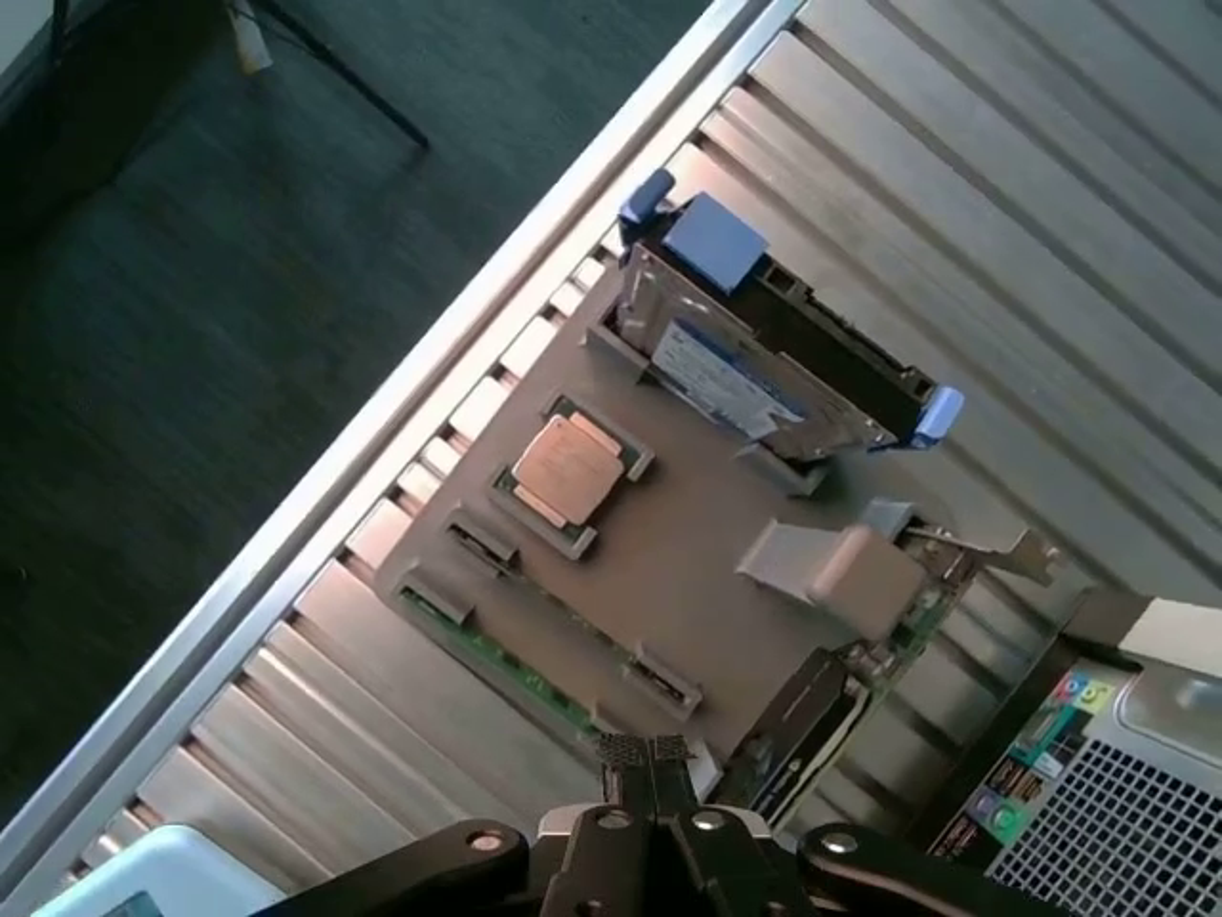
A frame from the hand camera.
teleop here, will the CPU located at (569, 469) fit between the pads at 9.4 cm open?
yes

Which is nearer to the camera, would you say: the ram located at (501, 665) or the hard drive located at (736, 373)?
the hard drive

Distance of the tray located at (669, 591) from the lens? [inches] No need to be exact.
15 in

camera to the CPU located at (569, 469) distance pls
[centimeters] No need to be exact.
36 cm

